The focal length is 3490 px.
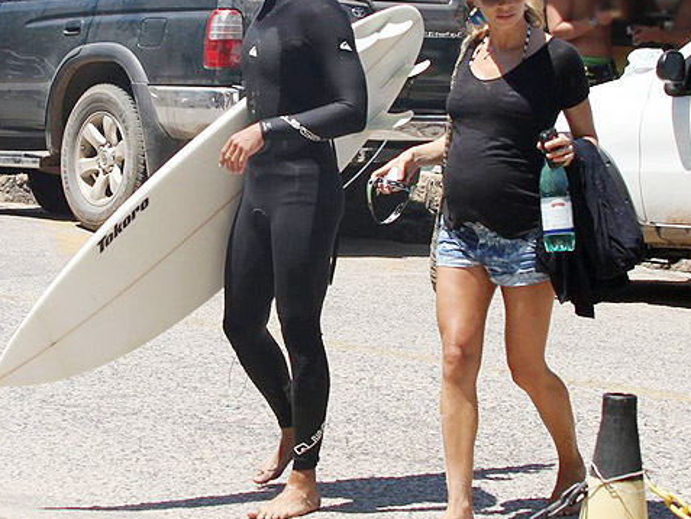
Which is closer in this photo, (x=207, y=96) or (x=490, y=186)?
(x=490, y=186)

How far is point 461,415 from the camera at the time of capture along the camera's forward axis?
1100 cm

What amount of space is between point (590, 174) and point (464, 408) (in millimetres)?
841

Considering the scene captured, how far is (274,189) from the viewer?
11615mm

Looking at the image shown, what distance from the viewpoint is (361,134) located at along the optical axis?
42.5ft

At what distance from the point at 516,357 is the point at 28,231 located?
15.1m

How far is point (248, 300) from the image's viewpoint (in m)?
11.9

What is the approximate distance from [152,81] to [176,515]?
12.6 meters

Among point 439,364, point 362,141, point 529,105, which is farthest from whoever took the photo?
point 439,364

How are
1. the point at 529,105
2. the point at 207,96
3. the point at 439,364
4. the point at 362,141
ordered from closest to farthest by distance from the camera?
the point at 529,105 < the point at 362,141 < the point at 439,364 < the point at 207,96

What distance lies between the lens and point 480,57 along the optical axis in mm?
11428

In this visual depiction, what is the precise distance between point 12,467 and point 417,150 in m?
2.22

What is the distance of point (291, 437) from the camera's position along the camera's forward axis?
12299 millimetres

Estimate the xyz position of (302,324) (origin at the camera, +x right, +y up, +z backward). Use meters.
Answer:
(-0.14, -0.21, -11.56)

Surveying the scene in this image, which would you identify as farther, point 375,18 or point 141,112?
point 141,112

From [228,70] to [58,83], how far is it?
2.54 m

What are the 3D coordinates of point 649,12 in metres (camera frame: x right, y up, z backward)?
(1.71, 1.39, -19.64)

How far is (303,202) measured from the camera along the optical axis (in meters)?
11.6

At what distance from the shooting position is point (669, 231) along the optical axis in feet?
69.3

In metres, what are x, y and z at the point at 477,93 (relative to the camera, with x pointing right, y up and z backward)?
(0.42, 0.53, -11.23)

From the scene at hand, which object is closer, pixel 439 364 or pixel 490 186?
pixel 490 186

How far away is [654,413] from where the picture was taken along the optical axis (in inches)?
596

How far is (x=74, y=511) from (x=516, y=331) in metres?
1.59
